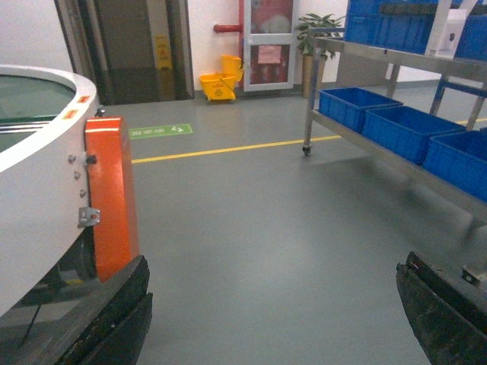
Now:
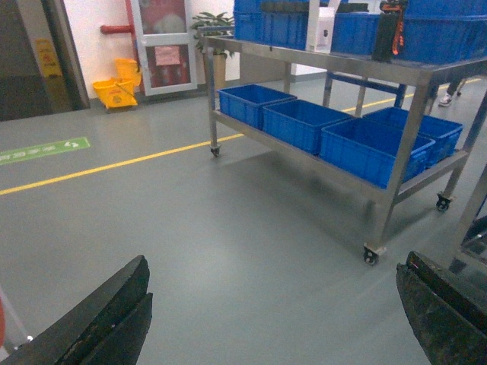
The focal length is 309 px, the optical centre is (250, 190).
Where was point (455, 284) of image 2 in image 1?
on the gripper
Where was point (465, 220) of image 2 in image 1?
out of view
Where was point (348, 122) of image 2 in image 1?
[459, 134]
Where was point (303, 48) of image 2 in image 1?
[422, 52]
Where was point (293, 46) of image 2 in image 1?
[410, 50]
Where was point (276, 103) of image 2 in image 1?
[380, 108]
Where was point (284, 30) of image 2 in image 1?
[402, 33]
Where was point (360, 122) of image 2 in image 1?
[473, 136]
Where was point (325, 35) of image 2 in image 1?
[451, 39]
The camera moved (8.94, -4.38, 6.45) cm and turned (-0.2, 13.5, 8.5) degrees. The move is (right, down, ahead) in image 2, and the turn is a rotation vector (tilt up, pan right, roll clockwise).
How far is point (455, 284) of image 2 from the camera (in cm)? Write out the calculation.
Match in image 1: it moves with the camera, so can't triangulate
Depth ~ 8.0 cm
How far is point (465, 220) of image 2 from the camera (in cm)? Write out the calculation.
Match in image 1: out of view, so can't triangulate
Depth ~ 113.4 cm
